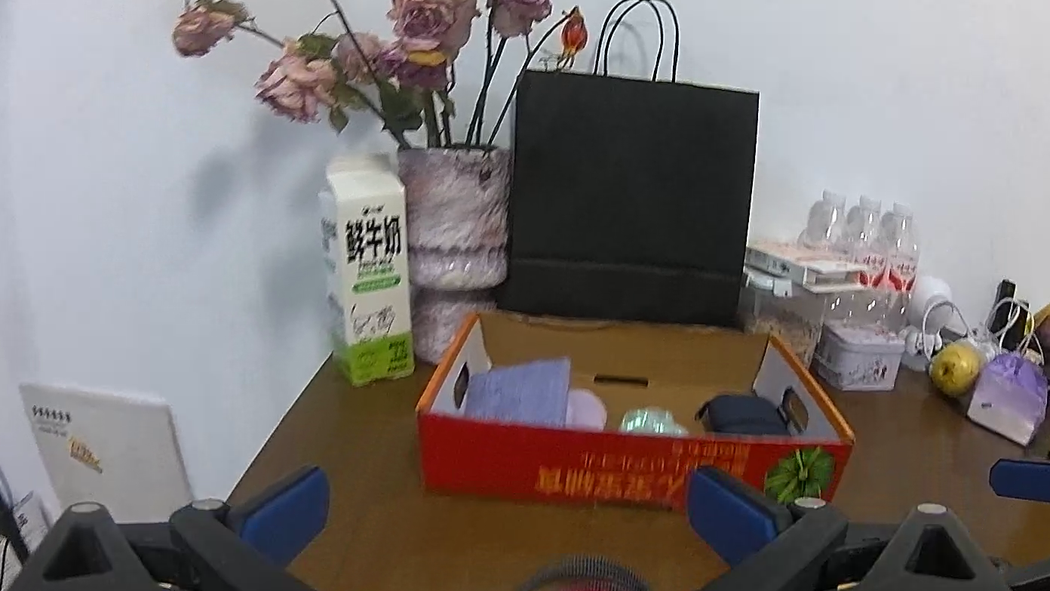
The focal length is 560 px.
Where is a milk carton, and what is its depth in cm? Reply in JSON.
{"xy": [369, 282], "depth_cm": 54.0}
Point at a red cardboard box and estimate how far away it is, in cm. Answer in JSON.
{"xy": [633, 463], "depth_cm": 37.5}
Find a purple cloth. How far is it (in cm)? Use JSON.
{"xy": [520, 392], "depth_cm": 47.0}
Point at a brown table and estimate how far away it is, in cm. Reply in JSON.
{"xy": [377, 531], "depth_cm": 36.4}
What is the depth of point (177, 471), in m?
0.831
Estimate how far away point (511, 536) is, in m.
0.367
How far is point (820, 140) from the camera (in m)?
0.612
